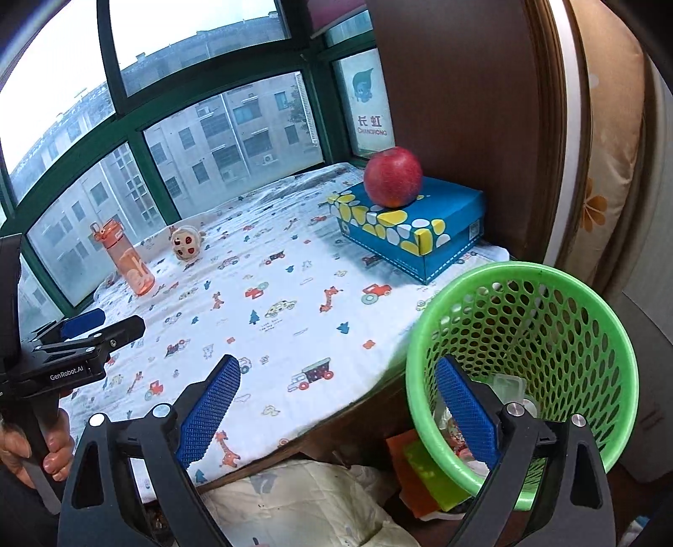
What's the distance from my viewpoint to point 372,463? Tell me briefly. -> The camera is separated from point 372,463 by 48 cm.
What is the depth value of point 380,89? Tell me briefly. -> The distance from the camera to point 380,89 is 80 cm.
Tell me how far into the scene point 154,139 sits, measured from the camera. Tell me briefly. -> Point 154,139 lies at roughly 56 cm from the camera.
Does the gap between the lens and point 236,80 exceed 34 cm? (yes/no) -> Yes
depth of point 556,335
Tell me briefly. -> The z-distance from the camera to point 556,335 is 26 cm.
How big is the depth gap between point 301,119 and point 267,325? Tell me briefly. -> Point 301,119 is farther from the camera than point 267,325 by 41 cm.
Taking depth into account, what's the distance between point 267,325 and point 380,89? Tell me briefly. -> The 3D distance between point 267,325 and point 380,89 comes to 98 cm.
